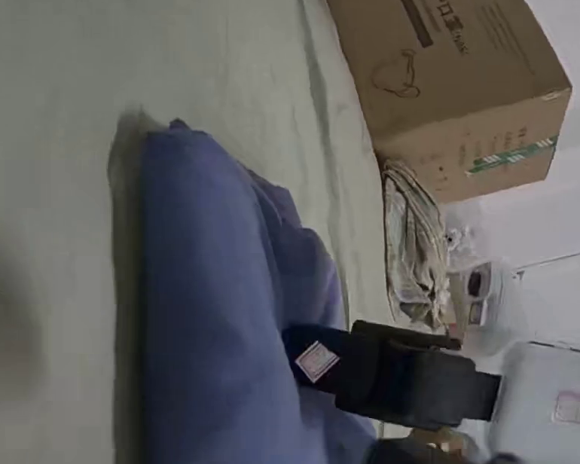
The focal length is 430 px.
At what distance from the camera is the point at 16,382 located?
101mm

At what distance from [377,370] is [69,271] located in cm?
16.5

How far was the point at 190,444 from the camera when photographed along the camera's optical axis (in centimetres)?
13.2

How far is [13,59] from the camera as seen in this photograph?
0.12 m

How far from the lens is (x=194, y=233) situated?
0.15 m

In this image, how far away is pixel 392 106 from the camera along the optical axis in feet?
3.13

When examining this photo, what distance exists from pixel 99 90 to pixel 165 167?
4.6 centimetres

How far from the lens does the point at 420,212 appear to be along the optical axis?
2.979ft

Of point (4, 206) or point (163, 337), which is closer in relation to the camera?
point (4, 206)

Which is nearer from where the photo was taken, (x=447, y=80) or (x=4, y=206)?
(x=4, y=206)

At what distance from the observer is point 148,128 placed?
0.614 ft

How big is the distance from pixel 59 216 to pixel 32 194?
0.49 inches

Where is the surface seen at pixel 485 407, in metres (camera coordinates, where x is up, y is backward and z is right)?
(-0.087, -0.202, 0.107)

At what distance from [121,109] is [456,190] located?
122.9 centimetres

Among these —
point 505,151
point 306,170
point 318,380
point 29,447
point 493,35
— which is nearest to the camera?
point 29,447

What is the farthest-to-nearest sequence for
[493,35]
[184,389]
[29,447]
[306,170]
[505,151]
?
[505,151] > [493,35] > [306,170] > [184,389] > [29,447]

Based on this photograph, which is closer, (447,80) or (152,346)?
(152,346)

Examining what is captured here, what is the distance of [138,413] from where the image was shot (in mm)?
144

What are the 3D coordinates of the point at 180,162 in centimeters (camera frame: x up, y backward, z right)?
(2.7, -16.1, -4.1)

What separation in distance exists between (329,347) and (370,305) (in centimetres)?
31.9

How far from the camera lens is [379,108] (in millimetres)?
965

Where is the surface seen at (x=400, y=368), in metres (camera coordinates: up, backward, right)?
(-0.070, -0.217, 0.061)

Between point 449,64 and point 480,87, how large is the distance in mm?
92
